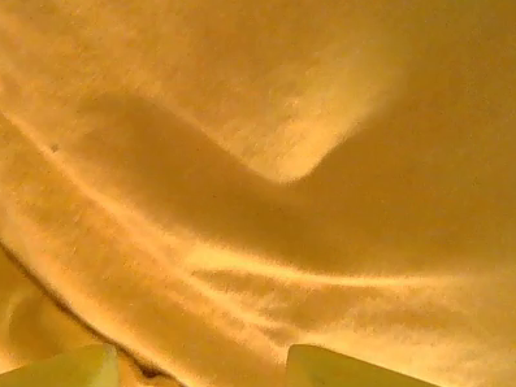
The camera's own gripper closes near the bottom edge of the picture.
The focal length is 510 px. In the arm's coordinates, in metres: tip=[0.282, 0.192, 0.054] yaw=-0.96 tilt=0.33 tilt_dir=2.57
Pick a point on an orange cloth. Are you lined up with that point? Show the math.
Orange cloth: at (203, 122)
Going straight down, the gripper lands at: (238, 274)
Gap right in the image ≈ -0.011 m
Gap up in the image ≈ 0.032 m
Image right, in the arm's axes = (cos(yaw), sin(yaw)) = (cos(-0.96), sin(-0.96)) = (0.574, -0.819)
Image up, in the arm's axes = (-sin(yaw), cos(yaw)) = (0.819, 0.574)
Move = gap right · image right + gap up · image up = -0.011 · (0.574, -0.819) + 0.032 · (0.819, 0.574) = (0.020, 0.027) m
Target = tip + move = (0.282, 0.192) + (0.020, 0.027) = (0.302, 0.219) m
Distance to move = √(0.020² + 0.027²) = 0.034 m
Lined up (within 0.02 m)? 0.034 ≥ 0.02, so no
